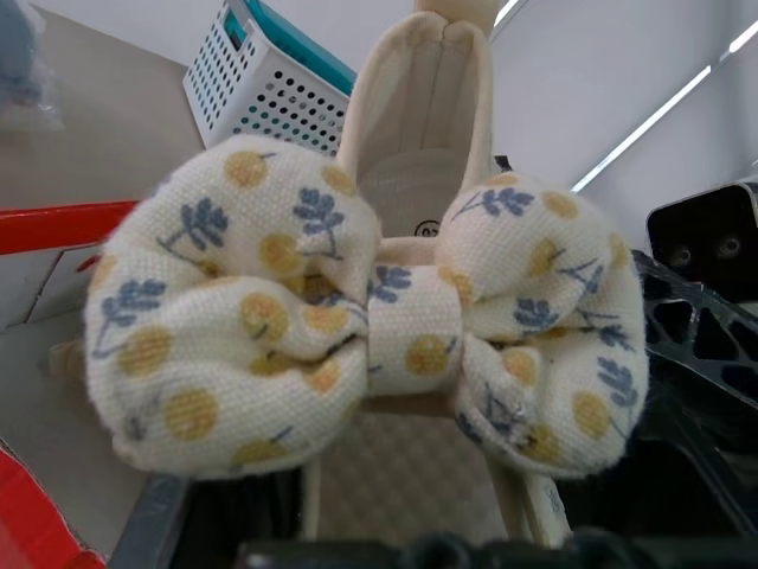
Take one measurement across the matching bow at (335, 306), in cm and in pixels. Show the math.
Real size ≈ 6.9 cm
Edges: (86, 307), (641, 305)
Size in the image = √((641 - 86)² + (307 - 305)²) = 555 px
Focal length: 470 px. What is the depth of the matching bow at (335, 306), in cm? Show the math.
Depth = focal length · real size / size in the image = 470 · 6.9 / 555 = 5.8 cm
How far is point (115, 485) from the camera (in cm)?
22.2
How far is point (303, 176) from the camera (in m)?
0.056
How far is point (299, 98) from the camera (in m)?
0.464
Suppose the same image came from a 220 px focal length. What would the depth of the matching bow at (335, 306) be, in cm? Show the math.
Depth = focal length · real size / size in the image = 220 · 6.9 / 555 = 2.7 cm
